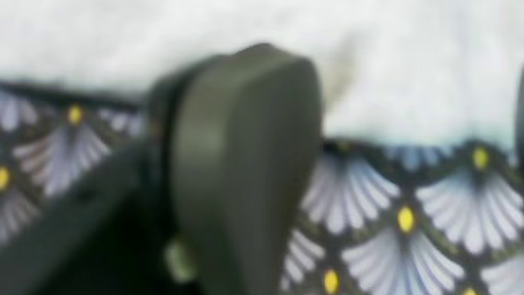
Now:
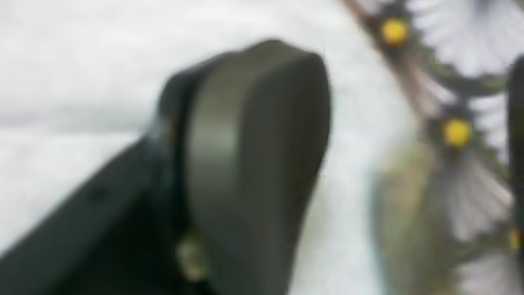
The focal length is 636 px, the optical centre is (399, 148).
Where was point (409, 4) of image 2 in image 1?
out of view
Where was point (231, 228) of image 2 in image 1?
on the gripper
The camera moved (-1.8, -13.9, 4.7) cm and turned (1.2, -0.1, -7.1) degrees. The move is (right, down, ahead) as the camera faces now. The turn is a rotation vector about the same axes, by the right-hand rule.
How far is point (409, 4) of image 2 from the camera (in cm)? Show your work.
Match in image 1: out of view, so can't triangulate
Estimated depth ≈ 15.5 cm
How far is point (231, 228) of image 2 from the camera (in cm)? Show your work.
Match in image 1: it moves with the camera, so can't triangulate
Estimated depth ≈ 8.3 cm
